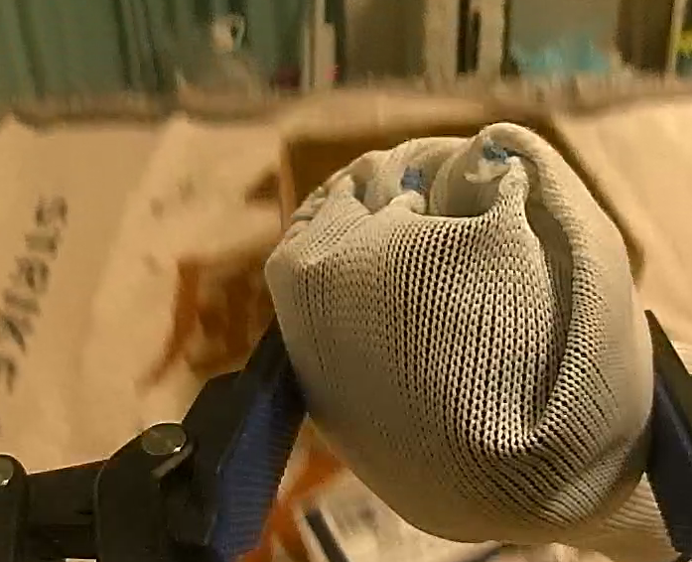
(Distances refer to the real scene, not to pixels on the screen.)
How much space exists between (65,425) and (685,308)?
491 millimetres

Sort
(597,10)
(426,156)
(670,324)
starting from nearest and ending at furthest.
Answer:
(426,156), (670,324), (597,10)

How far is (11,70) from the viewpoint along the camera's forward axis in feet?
4.553

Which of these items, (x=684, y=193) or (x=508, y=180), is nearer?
(x=508, y=180)

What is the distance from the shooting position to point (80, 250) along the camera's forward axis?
21.62 inches

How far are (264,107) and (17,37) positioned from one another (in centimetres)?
113.9

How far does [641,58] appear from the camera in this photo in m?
1.994

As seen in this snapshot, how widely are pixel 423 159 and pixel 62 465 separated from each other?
394mm

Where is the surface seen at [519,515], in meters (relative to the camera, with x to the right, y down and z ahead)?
(0.026, 0.039, 0.091)

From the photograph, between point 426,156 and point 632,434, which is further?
point 426,156

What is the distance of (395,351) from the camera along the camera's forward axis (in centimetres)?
9.0

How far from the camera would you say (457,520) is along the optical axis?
0.099 metres

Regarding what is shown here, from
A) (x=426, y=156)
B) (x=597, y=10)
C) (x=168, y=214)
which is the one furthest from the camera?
(x=597, y=10)

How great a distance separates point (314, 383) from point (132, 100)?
0.717 m

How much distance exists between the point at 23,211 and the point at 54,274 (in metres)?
0.110

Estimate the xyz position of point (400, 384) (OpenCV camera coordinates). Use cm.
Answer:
(0.8, 1.5, 9.0)

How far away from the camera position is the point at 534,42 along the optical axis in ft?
5.889

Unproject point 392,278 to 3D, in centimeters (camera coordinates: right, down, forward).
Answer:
(0.7, 0.0, 9.0)

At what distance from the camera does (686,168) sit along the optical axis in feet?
1.796

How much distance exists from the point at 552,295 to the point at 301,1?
90.58 inches

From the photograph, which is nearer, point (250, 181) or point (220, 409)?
point (220, 409)

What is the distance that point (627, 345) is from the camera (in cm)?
8.5

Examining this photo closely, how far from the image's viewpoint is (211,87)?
1779 mm
